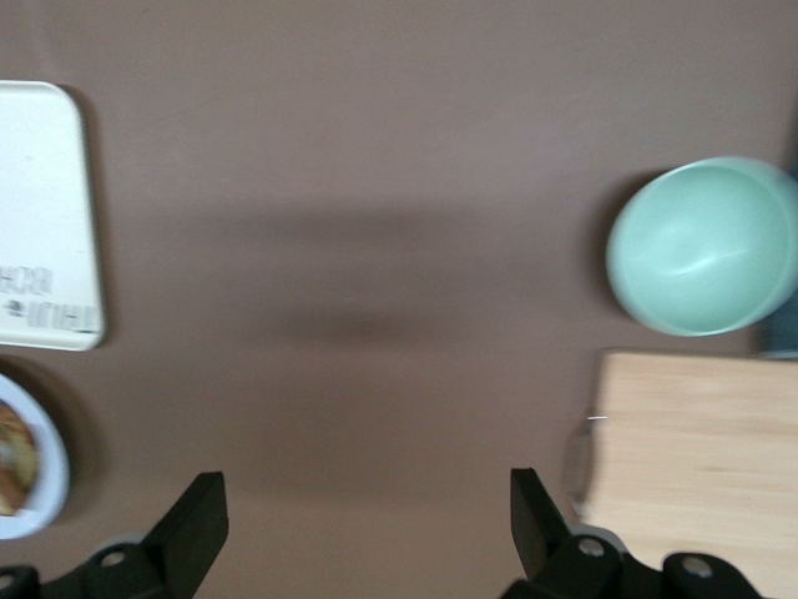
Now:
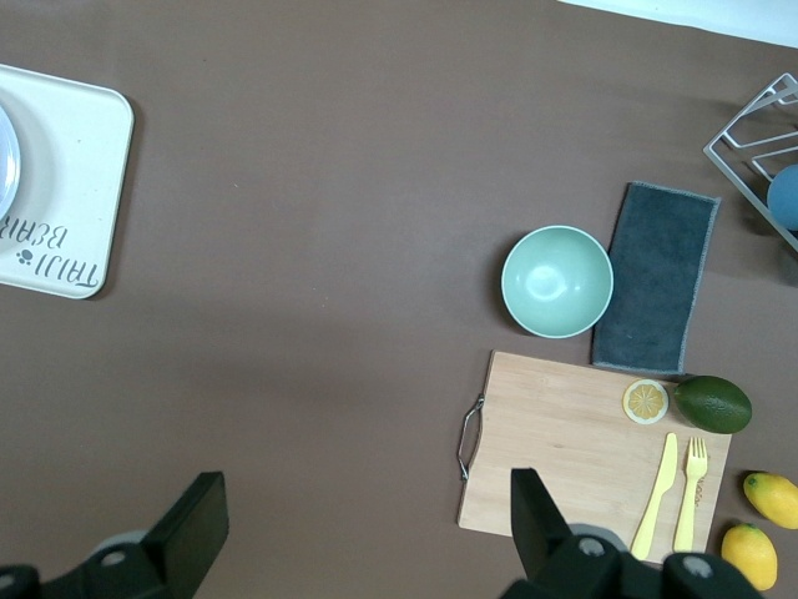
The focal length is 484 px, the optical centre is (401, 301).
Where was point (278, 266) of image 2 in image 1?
[298, 277]
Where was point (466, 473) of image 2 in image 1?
[579, 508]
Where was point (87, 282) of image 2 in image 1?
[89, 328]
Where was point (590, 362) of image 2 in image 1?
[758, 351]
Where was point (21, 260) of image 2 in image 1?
[11, 312]
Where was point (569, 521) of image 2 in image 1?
[736, 562]
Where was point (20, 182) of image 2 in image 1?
out of view
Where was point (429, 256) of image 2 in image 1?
[499, 233]
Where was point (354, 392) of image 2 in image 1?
[423, 422]
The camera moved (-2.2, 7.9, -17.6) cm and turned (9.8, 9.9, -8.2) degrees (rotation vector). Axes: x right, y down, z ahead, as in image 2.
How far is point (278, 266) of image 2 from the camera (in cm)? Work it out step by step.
In image 1: (298, 277)
Lens distortion: small
Corrected for the turn = (298, 277) rotated by (-9.8, -9.9, 8.2) degrees = (205, 339)
Disparity in x = 205 − 278 = -73 px
Pixels from centre = 205 − 401 = -196 px
Depth = (focal length × move right − pixels from centre × move ahead) ÷ disparity = (484 × (-2.2) − (-196) × (-17.6)) ÷ (-73) = (-1064.8 − 3449.6) ÷ (-73) = -4514.4 ÷ (-73) = 61.8 cm
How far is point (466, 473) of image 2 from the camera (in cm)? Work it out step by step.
In image 1: (579, 508)
Lens distortion: small
Corrected for the turn = (579, 508) rotated by (-9.8, -9.9, 8.2) degrees = (463, 622)
Disparity in y = 622 − 473 = 149 px
Pixels from centre = 622 − 301 = 321 px
Depth = (focal length × move down − pixels from centre × move ahead) ÷ disparity = (484 × 7.9 − 321 × (-17.6)) ÷ 149 = (3823.6 − (-5649.6)) ÷ 149 = 9473.2 ÷ 149 = 63.6 cm
